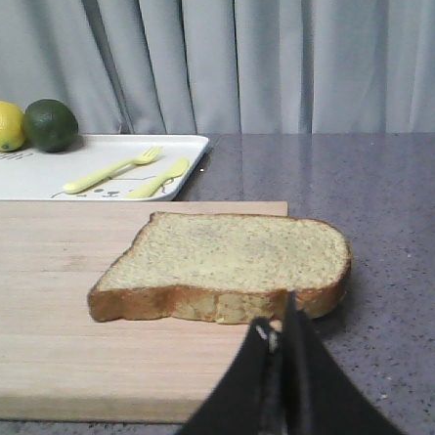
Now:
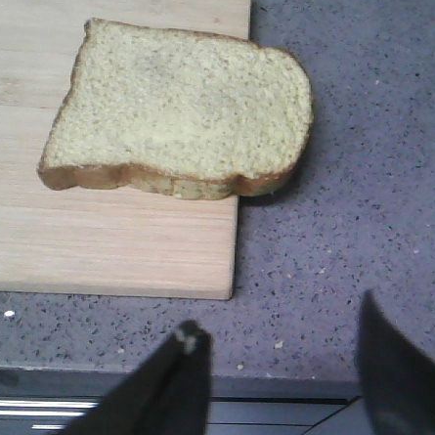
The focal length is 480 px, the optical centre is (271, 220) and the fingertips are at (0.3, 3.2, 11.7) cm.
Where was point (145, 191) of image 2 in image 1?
[188, 319]
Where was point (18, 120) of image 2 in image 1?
[77, 279]
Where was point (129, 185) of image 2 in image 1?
[173, 314]
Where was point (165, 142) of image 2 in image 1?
[211, 272]
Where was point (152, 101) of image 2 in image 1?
[202, 250]
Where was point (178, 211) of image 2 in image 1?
[220, 333]
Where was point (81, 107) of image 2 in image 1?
[138, 255]
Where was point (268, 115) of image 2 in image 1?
[307, 254]
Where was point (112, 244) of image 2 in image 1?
[149, 361]
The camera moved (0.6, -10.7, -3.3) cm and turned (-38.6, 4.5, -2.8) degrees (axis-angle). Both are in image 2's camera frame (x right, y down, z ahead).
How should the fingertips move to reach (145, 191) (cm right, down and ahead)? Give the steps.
Match in image 1: (188, 319)
Lens distortion: small
With the camera's turn undone = (188, 319) rotated by (38.6, -4.5, 2.8) degrees = (140, -32)
Shift in y = -32 - 191 = -223 px
Pixels from centre = -32 - 220 = -252 px
Depth = (focal length * move down - pixels from centre * move ahead) / shift = (480 * (-10.7) - (-252) * (-3.3)) / (-223) = (-5136 - 831.6) / (-223) = -5967.6 / (-223) = 26.8 cm
Right of the camera = (x - centre x) * depth / focal length = (145 - 271) * 26.8 / 480 = -7.0 cm
Down from the camera = (y - centre y) * depth / focal length = (191 - 220) * 26.8 / 480 = -1.6 cm
From the fingertips = (right, down, depth) - fingertips = (-7.0, -1.6, 26.8) - (0.3, 3.2, 11.7) = (-7.3, -4.8, 15.1) cm
Is that point where the fingertips would close? no
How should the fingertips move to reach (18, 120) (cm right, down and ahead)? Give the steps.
Match in image 1: (77, 279)
Lens distortion: small
With the camera's turn undone = (77, 279) rotated by (38.6, -4.5, 2.8) degrees = (-3, -95)
Shift in y = -95 - 120 = -215 px
Pixels from centre = -95 - 220 = -315 px
Depth = (focal length * move down - pixels from centre * move ahead) / shift = (480 * (-10.7) - (-315) * (-3.3)) / (-215) = (-5136 - 1039.5) / (-215) = -6175.5 / (-215) = 28.7 cm
Right of the camera = (x - centre x) * depth / focal length = (18 - 271) * 28.7 / 480 = -15.1 cm
Down from the camera = (y - centre y) * depth / focal length = (120 - 220) * 28.7 / 480 = -6.0 cm
From the fingertips = (right, down, depth) - fingertips = (-15.1, -6.0, 28.7) - (0.3, 3.2, 11.7) = (-15.4, -9.2, 17.0) cm
Is that point where the fingertips would close? no
